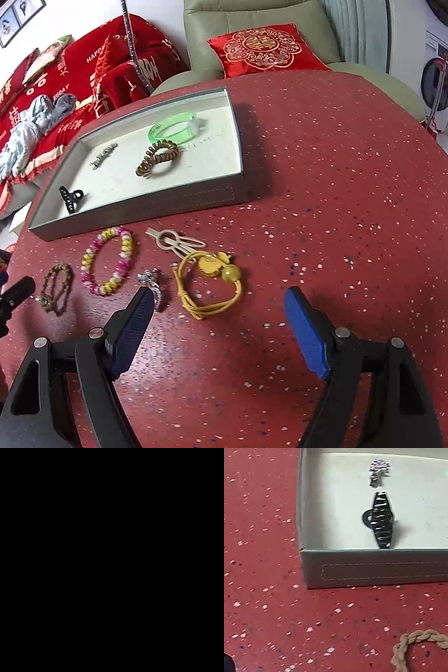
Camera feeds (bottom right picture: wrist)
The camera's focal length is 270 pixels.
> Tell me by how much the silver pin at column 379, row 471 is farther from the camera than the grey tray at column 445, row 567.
The additional distance from the camera to the silver pin at column 379, row 471, beyond the grey tray at column 445, row 567, is 10.2 centimeters.
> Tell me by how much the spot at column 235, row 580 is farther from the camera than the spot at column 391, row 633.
The additional distance from the camera to the spot at column 235, row 580, beyond the spot at column 391, row 633, is 2.7 centimeters.
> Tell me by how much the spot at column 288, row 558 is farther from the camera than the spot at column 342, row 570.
The additional distance from the camera to the spot at column 288, row 558, beyond the spot at column 342, row 570, is 3.4 centimeters.
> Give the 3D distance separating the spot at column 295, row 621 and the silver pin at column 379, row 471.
Between the spot at column 295, row 621 and the silver pin at column 379, row 471, the distance is 18.8 centimeters.
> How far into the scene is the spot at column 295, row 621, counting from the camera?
In camera coordinates, the spot at column 295, row 621 has a depth of 16.5 centimeters.
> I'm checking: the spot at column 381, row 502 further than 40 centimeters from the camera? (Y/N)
N
